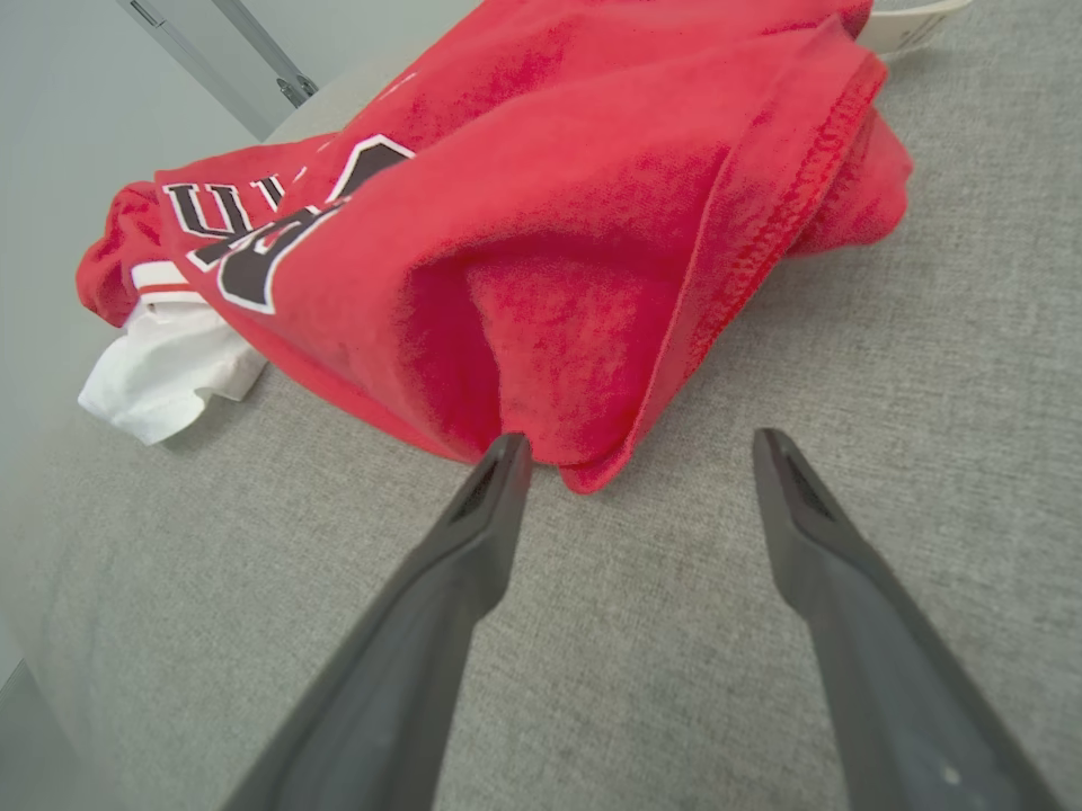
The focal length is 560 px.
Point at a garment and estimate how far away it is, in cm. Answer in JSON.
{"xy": [487, 257], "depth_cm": 11.5}
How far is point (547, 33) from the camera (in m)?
0.184
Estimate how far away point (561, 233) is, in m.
0.110
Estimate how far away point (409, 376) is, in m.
0.125
